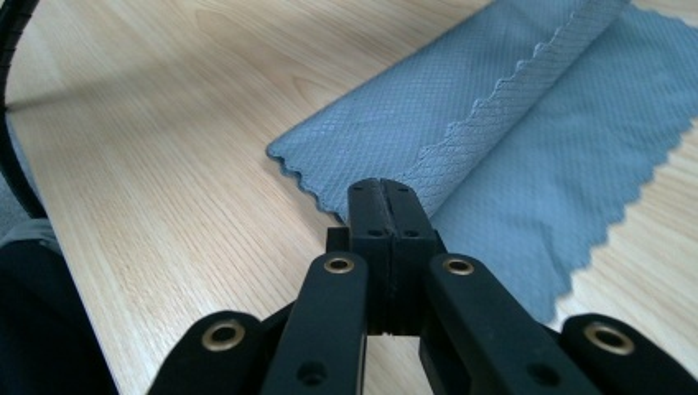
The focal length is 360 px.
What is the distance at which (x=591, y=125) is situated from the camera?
166 mm

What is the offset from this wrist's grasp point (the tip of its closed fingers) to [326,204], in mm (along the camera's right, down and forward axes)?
(-18, -3, 37)

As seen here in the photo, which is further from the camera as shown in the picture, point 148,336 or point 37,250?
point 37,250

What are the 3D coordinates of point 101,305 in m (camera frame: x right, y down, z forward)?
(-0.093, 0.041, 0.133)

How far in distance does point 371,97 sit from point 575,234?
112 millimetres

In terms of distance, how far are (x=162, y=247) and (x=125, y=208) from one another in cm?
3.2

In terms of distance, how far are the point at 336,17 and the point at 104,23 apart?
0.180m

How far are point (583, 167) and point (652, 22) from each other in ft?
0.469

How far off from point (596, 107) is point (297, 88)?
0.155 m

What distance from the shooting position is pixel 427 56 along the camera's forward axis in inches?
7.98

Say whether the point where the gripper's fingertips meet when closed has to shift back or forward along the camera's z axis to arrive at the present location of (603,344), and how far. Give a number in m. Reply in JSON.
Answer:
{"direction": "back", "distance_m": 0.059}

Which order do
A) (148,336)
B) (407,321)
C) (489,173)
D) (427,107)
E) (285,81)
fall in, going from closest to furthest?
(407,321) → (148,336) → (489,173) → (427,107) → (285,81)

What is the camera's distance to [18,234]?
0.260 m

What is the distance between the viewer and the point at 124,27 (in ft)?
0.877

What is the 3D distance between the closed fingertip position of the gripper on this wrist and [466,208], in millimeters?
52

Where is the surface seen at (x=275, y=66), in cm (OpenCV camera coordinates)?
(-4.5, -8.0, 21.9)

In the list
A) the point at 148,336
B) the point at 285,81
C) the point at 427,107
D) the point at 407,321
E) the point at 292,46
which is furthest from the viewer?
the point at 292,46

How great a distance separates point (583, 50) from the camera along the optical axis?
0.630 feet

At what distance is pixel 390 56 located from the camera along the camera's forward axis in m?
0.216

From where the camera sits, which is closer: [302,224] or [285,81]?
[302,224]

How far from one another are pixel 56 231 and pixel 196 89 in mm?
104

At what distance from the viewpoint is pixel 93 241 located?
151 millimetres

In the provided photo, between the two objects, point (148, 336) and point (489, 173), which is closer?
point (148, 336)

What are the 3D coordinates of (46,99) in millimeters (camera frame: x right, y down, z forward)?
(-185, -60, 218)

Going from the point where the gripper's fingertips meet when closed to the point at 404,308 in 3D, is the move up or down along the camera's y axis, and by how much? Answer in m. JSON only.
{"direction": "down", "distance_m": 0.018}

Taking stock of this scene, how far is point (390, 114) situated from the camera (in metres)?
0.179

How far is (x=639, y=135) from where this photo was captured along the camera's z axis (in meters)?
0.163
